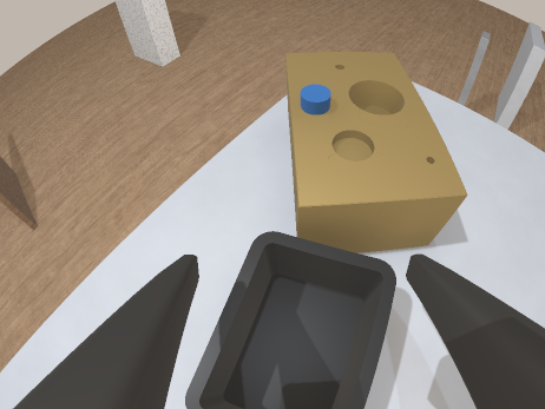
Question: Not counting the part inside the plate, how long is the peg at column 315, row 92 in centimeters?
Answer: 1

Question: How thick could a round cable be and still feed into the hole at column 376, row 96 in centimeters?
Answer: 4

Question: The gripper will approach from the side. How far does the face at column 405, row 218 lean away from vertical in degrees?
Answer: 0

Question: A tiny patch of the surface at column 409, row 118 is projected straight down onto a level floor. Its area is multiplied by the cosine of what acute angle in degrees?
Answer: 0

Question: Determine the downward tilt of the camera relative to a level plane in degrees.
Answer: 57

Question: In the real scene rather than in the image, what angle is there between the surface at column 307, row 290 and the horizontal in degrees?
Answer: 1

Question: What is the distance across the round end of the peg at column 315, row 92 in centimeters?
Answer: 2

